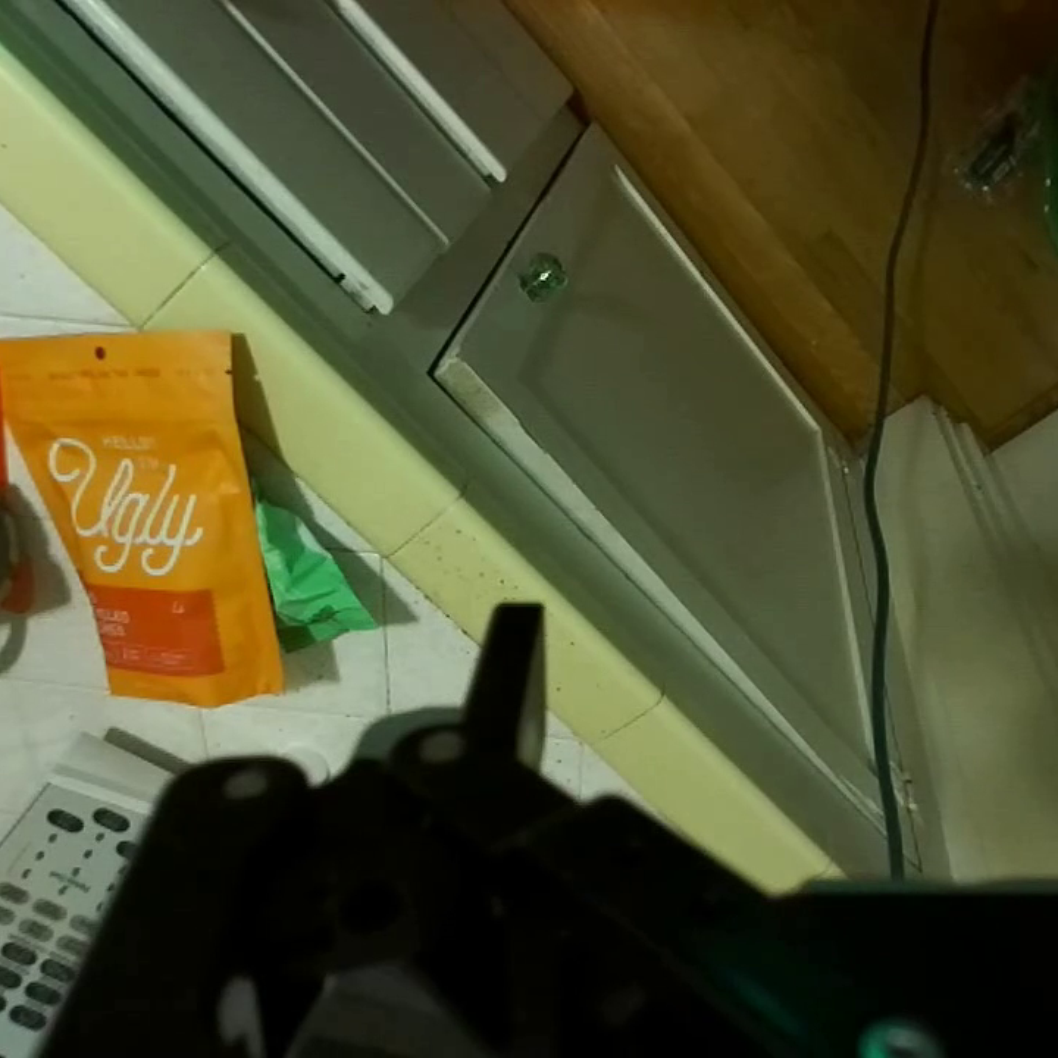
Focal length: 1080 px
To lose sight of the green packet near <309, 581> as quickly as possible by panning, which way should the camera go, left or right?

right

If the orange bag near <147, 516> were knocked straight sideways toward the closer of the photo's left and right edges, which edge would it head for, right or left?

left

